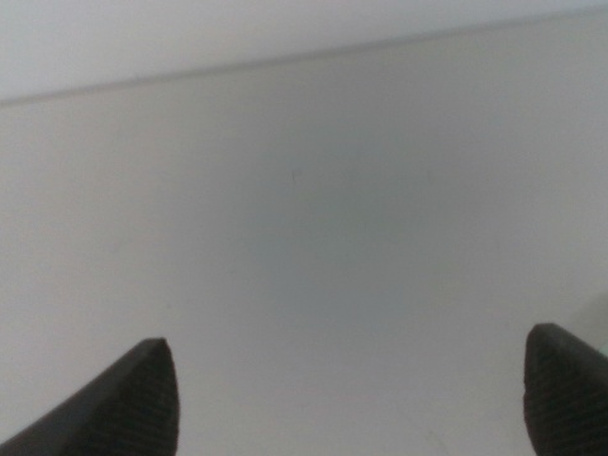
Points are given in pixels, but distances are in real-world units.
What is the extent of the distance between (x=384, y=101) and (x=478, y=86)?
0.308ft

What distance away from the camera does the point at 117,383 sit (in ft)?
0.321

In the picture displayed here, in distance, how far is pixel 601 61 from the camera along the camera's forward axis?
0.562 metres

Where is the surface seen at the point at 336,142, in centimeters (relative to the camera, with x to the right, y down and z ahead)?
(2.9, -7.7, 51.5)

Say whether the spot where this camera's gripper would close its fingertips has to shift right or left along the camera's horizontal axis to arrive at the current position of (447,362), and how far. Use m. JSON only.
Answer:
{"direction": "right", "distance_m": 0.096}

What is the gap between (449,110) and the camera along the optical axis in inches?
20.94

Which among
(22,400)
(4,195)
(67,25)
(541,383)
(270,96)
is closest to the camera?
(541,383)

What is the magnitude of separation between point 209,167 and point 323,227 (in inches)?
4.48

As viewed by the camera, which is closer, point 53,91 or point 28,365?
point 28,365

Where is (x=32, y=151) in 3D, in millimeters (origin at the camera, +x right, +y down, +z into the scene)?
(-232, -66, 507)

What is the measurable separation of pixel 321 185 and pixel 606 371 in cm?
40.7

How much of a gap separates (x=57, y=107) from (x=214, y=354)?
27.4cm

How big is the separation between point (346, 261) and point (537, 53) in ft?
0.994

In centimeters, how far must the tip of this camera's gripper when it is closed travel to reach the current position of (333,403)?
30.1

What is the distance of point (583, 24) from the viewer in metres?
0.585

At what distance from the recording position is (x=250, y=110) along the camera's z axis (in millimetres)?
530

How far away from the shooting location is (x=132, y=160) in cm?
50.4

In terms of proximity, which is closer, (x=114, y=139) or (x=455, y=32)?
(x=114, y=139)

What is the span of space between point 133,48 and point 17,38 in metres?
0.085

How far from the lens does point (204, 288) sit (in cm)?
44.8

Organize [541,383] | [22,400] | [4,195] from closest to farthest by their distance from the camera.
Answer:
[541,383]
[22,400]
[4,195]

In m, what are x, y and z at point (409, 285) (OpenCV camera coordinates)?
(0.084, 0.046, 0.449)

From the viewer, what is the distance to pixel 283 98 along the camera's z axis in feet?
1.761

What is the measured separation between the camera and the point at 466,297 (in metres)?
0.445

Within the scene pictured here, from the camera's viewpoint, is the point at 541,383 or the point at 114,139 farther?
the point at 114,139

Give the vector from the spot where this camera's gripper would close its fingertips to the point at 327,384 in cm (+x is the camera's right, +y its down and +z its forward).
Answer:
(0.6, 8.1, 29.3)

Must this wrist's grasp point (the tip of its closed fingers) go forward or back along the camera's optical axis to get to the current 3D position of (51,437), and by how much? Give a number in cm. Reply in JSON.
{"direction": "back", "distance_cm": 3.6}
